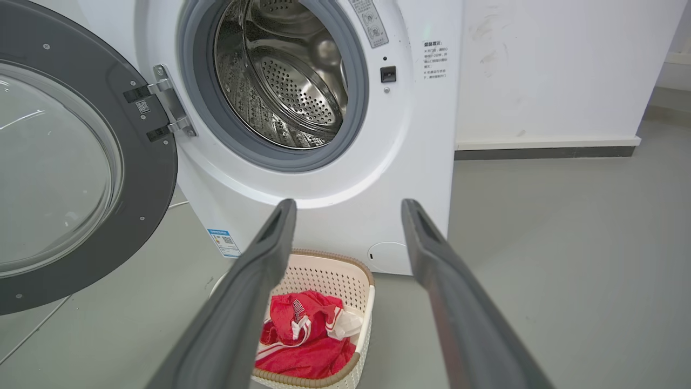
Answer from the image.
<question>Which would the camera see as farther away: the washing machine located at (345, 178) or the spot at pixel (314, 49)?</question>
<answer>spot at pixel (314, 49)</answer>
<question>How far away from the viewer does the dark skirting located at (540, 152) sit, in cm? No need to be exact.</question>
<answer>95</answer>
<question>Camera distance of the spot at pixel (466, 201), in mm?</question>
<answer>862</answer>
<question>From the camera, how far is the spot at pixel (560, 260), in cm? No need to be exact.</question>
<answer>63</answer>
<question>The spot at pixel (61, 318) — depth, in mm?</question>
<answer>749</answer>
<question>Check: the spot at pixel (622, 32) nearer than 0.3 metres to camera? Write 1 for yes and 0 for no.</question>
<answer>0</answer>
